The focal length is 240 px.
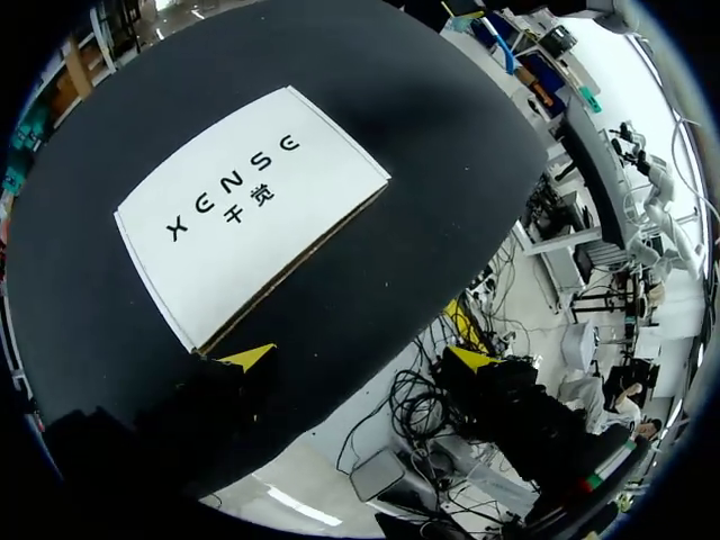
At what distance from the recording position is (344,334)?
191 millimetres

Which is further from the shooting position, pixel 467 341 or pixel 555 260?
pixel 555 260

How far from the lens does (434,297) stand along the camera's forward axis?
220mm

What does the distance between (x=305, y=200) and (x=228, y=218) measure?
55 millimetres

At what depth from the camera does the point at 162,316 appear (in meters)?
0.146

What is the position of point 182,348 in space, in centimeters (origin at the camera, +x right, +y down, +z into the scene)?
(-15.0, 7.0, 14.8)

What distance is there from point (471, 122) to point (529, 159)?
0.483 ft

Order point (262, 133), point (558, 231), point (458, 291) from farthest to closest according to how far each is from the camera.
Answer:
point (558, 231), point (458, 291), point (262, 133)

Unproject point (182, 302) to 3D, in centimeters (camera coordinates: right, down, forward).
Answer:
(-12.0, 2.5, 12.4)

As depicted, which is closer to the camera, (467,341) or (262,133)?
(262,133)

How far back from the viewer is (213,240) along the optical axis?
136mm

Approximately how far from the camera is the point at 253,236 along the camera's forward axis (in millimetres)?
145

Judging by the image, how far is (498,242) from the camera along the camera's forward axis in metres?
0.259

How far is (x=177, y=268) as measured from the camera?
126mm

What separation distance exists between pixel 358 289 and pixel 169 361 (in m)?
0.184

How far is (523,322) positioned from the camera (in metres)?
1.266

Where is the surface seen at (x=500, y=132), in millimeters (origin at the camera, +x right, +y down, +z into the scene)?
(236, -226, 309)

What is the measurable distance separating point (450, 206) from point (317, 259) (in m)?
0.154

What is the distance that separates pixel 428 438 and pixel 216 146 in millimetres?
1154

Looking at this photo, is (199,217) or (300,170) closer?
(199,217)

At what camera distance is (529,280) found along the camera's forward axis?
132.9cm

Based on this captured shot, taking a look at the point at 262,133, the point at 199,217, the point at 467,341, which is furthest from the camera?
the point at 467,341

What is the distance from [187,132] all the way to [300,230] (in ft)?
0.614
